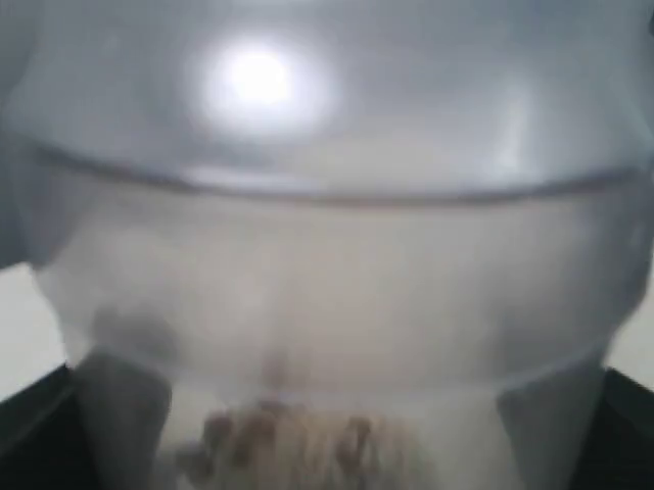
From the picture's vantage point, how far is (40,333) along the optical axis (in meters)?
0.41

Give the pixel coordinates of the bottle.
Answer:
[327,254]
